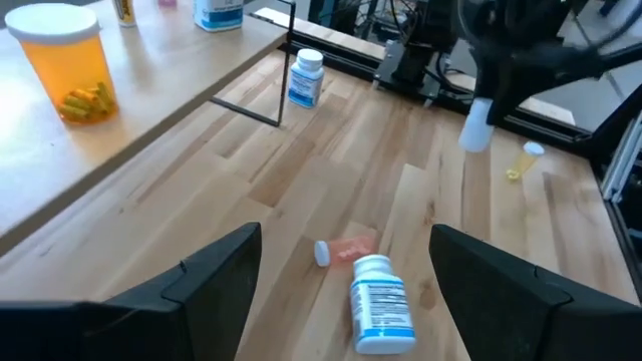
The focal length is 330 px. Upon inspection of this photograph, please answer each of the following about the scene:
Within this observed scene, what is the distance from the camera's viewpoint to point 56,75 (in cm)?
20.1

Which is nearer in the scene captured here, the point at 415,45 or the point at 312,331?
the point at 312,331

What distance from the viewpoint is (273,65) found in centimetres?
62.4

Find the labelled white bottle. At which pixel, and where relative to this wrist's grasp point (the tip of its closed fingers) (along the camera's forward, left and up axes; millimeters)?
(381,303), offset (180, -42, -89)

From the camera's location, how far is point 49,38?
0.184 m

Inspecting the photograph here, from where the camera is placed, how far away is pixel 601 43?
0.296 meters

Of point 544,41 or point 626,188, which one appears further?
point 626,188

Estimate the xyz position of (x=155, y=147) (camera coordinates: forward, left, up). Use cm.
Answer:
(42.4, 21.9, 4.6)

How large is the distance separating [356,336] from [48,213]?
0.243m

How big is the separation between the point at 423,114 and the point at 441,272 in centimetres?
54.3

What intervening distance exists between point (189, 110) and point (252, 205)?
14.9 cm

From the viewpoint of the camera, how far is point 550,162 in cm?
56.2

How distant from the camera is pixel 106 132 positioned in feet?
0.735

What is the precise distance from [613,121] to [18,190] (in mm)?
756

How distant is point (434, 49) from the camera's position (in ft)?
1.905

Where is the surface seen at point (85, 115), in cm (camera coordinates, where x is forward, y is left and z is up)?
(22.4, 16.5, 4.7)

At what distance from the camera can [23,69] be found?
0.253m

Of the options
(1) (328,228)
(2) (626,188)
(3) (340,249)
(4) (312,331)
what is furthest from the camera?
(2) (626,188)

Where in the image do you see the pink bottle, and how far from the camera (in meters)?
[346, 247], 0.359 meters
